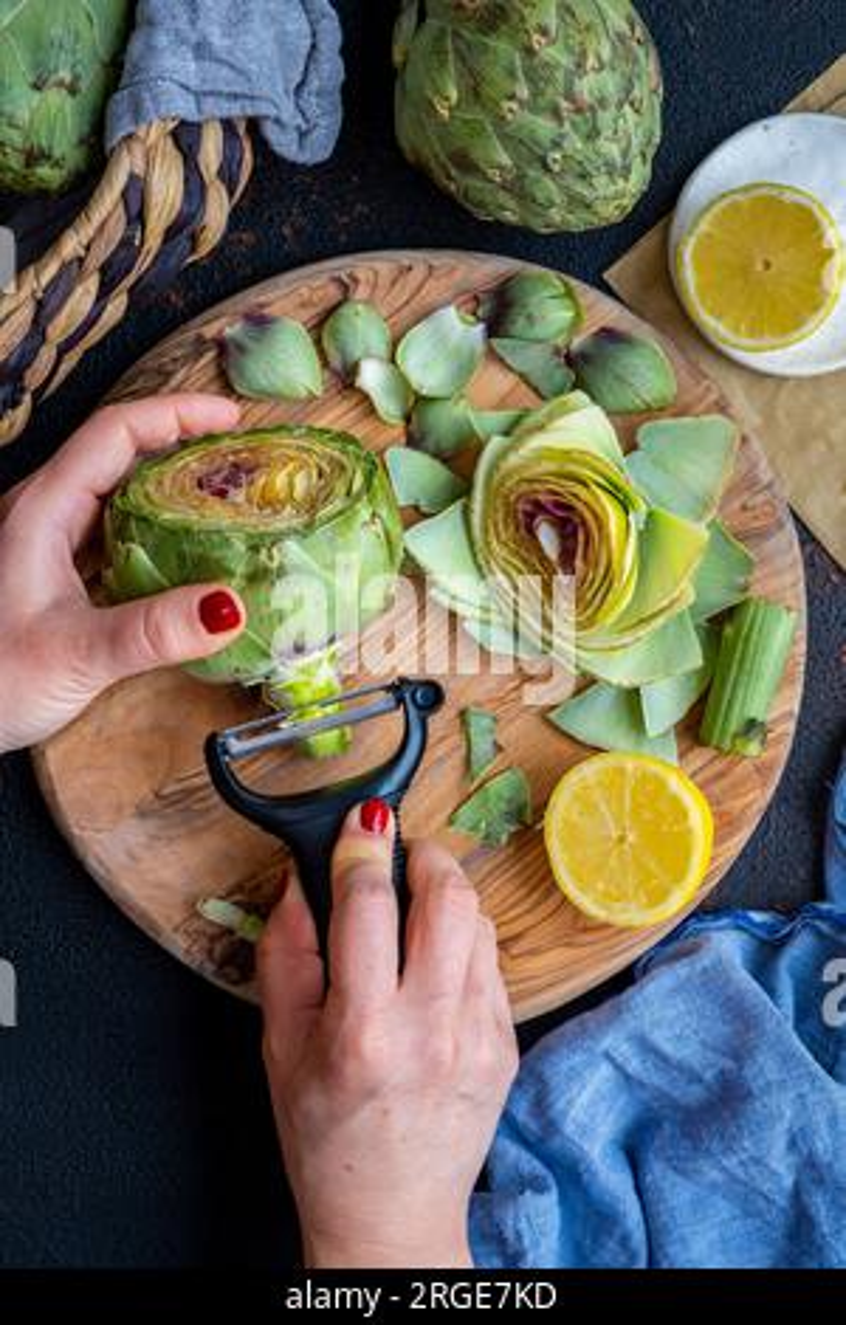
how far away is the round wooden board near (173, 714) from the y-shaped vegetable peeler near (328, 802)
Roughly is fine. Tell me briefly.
84 millimeters
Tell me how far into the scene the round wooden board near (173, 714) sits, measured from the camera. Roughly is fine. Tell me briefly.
I'd say 974 millimeters.
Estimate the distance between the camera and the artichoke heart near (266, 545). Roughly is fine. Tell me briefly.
About 902 millimeters.
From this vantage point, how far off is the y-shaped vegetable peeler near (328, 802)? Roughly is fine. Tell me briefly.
It's 923 millimeters away.
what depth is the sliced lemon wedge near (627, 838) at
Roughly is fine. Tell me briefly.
I'd estimate 952 millimeters.
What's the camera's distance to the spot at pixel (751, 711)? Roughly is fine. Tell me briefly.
The spot at pixel (751, 711) sits about 963 millimeters away.
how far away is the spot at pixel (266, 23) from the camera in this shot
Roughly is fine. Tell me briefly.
951 millimeters from the camera.
